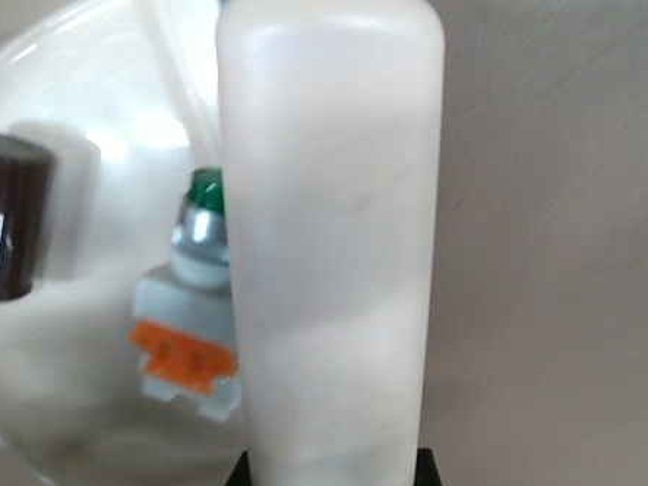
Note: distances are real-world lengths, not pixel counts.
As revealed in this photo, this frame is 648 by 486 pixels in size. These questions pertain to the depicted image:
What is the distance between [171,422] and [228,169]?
6.18 inches

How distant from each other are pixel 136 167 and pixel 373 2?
13.3 cm

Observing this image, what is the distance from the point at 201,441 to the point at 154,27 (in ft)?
0.510

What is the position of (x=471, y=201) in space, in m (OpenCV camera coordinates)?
(0.050, -0.014, 0.190)

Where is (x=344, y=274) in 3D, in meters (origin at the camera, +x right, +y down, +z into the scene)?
(0.004, 0.006, 0.104)

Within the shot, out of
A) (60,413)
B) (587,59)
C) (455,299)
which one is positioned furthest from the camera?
(60,413)

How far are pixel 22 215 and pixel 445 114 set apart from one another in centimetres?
14.1

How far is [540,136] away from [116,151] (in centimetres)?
14.3

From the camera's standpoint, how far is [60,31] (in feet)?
0.640

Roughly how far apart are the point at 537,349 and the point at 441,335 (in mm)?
36

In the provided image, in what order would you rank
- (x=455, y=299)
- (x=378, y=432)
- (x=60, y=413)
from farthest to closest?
(x=60, y=413) > (x=455, y=299) > (x=378, y=432)

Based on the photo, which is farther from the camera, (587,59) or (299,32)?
(587,59)

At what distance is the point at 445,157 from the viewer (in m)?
0.187

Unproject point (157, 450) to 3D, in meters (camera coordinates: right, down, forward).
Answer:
(-0.068, 0.085, 0.235)

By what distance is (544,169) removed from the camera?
7.21 inches

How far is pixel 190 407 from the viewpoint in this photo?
227 mm

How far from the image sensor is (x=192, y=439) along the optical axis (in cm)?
23.1

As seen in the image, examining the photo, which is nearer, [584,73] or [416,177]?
[416,177]

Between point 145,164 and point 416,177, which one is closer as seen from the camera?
point 416,177

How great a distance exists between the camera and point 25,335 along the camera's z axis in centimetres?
22.9

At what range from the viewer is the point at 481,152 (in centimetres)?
18.5

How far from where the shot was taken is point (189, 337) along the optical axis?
6.82 inches

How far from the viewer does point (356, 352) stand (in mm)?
110
